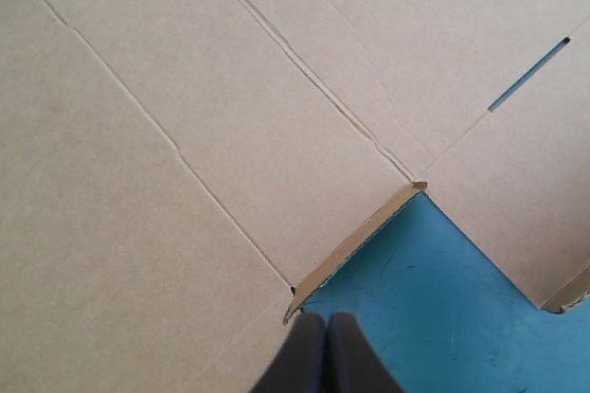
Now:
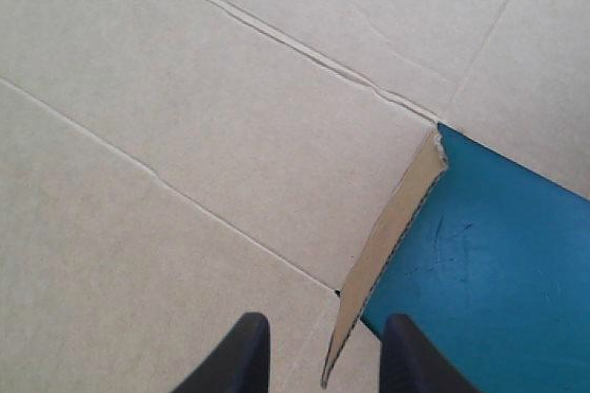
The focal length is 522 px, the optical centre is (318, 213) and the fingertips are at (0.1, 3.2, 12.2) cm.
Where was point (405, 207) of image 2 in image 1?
[370, 229]
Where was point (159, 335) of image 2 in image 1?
[120, 283]
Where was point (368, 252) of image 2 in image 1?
[328, 261]
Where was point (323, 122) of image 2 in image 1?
[328, 154]
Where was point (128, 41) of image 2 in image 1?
[197, 43]
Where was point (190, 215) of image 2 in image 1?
[192, 190]
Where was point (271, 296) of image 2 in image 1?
[236, 276]
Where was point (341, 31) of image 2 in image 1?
[364, 94]
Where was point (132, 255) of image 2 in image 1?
[127, 209]
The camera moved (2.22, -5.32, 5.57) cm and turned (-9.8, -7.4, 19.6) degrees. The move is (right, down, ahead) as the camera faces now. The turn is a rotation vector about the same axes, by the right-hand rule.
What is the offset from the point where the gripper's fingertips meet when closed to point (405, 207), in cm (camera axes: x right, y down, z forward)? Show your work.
In image 1: (370, 229)
Lens distortion: small
Corrected for the turn = (370, 229) rotated by (9.8, 7.4, -19.6) degrees = (426, 109)
Disparity in y = 109 − 207 = -98 px
Pixels from centre = 109 − 213 = -104 px
Depth = (focal length × move down − pixels from centre × move ahead) / disparity = (522 × (-5.32) − (-104) × 5.57) / (-98) = (-2777.04 − (-579.28)) / (-98) = -2197.76 / (-98) = 22.4 cm
Right of the camera = (x − centre x) × depth / focal length = (405 − 318) × 22.4 / 522 = 3.7 cm
Down from the camera = (y − centre y) × depth / focal length = (207 − 213) × 22.4 / 522 = -0.3 cm
Offset = (right, down, depth) − fingertips = (3.7, -0.3, 22.4) − (0.1, 3.2, 12.2) = (3.6, -3.5, 10.2) cm
Between the fingers? no
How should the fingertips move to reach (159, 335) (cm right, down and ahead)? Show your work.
In image 1: (120, 283)
Lens distortion: small
Corrected for the turn = (120, 283) rotated by (9.8, 7.4, -19.6) degrees = (213, 242)
Disparity in y = 242 − 335 = -93 px
Pixels from centre = 242 − 213 = 29 px
Depth = (focal length × move down − pixels from centre × move ahead) / disparity = (522 × (-5.32) − 29 × 5.57) / (-93) = (-2777.04 − 161.53) / (-93) = -2938.57 / (-93) = 31.6 cm
Right of the camera = (x − centre x) × depth / focal length = (159 − 318) × 31.6 / 522 = -9.6 cm
Down from the camera = (y − centre y) × depth / focal length = (335 − 213) × 31.6 / 522 = 7.4 cm
Offset = (right, down, depth) − fingertips = (-9.6, 7.4, 31.6) − (0.1, 3.2, 12.2) = (-9.7, 4.2, 19.4) cm
Between the fingers? no
